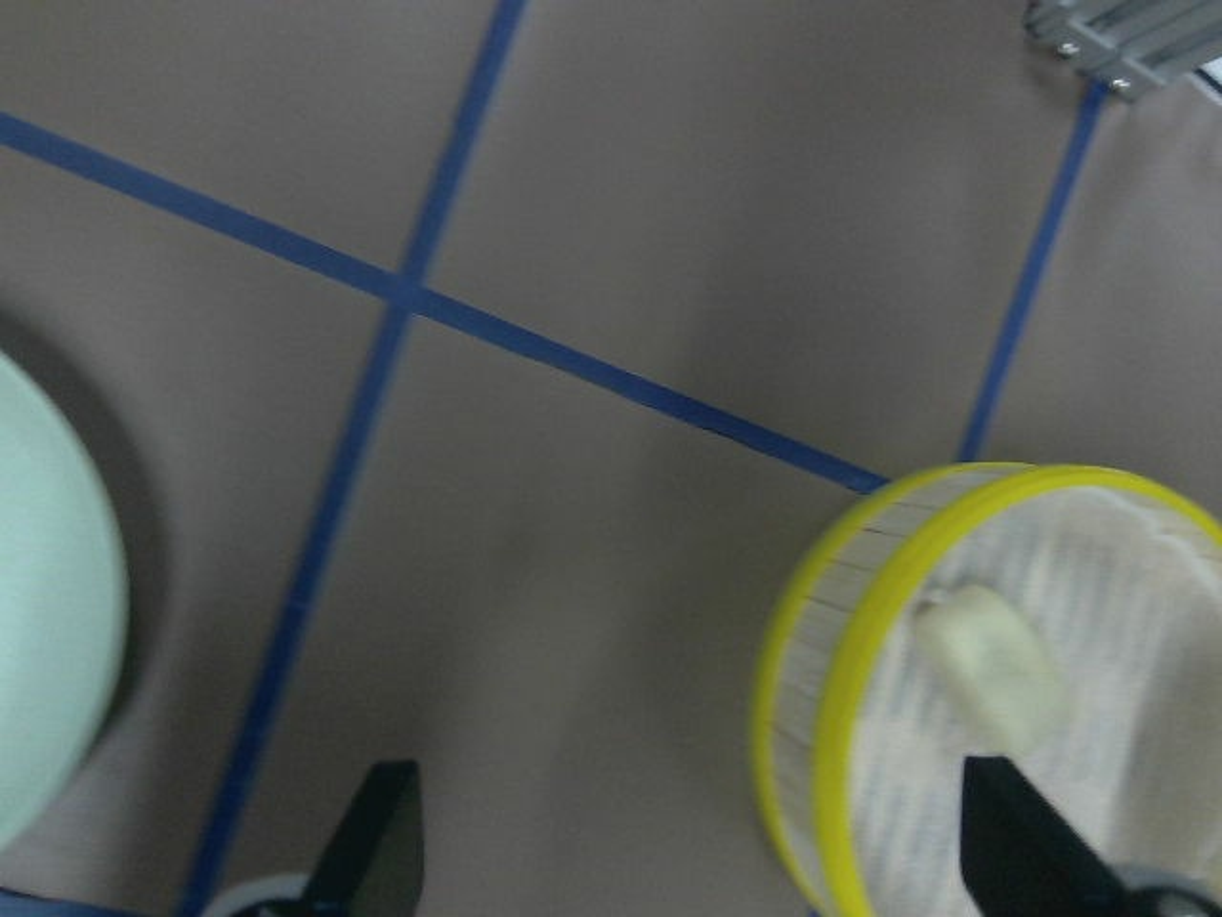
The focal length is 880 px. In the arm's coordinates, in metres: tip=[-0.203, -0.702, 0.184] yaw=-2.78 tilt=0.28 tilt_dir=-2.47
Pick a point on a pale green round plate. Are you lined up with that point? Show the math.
Pale green round plate: at (62, 545)
Spot straight below the gripper: (520, 604)
Offset right in the image ≈ -0.150 m
Offset up in the image ≈ 0.029 m
Image right, in the arm's axes = (cos(yaw), sin(yaw)) = (cos(-2.78), sin(-2.78)) = (-0.935, -0.354)
Image up, in the arm's axes = (-sin(yaw), cos(yaw)) = (0.354, -0.935)
Move = offset right · image right + offset up · image up = -0.150 · (-0.935, -0.354) + 0.029 · (0.354, -0.935) = (0.151, 0.026) m
Target = tip + move = (-0.203, -0.702) + (0.151, 0.026) = (-0.052, -0.676) m
Length of the move = √(0.151² + 0.026²) = 0.153 m
Lined up (within 0.02 m)? 0.153 ≥ 0.02, so no
